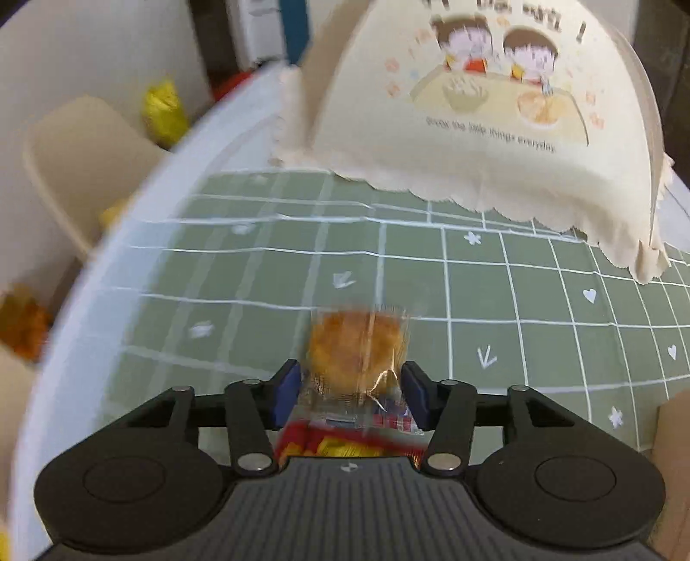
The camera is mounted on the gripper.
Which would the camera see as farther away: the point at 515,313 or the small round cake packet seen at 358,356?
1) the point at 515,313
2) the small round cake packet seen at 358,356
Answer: 1)
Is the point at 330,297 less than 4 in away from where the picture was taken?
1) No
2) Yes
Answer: 1)
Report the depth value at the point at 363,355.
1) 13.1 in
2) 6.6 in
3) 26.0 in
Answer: 2)
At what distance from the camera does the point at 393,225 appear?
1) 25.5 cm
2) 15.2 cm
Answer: 1)
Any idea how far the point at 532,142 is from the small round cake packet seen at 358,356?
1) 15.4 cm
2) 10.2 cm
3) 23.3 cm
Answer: 3)
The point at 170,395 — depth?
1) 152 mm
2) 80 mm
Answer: 2)
